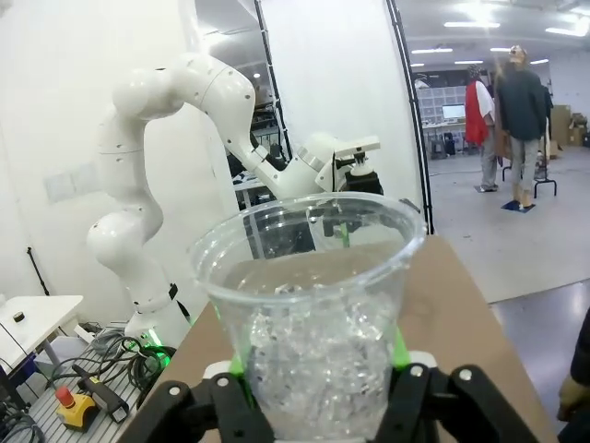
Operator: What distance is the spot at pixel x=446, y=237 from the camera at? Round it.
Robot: The estimated depth of the spot at pixel x=446, y=237 from the camera is 2.9 m.
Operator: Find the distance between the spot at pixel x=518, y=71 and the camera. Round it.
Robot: Relative to the camera, the spot at pixel x=518, y=71 sits at a depth of 2.6 m.
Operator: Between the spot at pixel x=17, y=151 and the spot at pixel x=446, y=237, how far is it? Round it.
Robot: The actual distance between the spot at pixel x=446, y=237 and the spot at pixel x=17, y=151 is close to 3.7 m.
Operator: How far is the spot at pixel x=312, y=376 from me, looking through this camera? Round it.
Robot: Measured from the camera, the spot at pixel x=312, y=376 is 0.1 m away.
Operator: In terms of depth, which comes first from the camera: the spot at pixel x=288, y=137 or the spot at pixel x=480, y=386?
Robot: The spot at pixel x=288, y=137 and the spot at pixel x=480, y=386 differ in depth, and the closer of them is the spot at pixel x=480, y=386.
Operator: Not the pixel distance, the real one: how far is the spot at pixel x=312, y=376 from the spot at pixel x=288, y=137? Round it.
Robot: The spot at pixel x=312, y=376 and the spot at pixel x=288, y=137 sit about 2.2 m from each other.
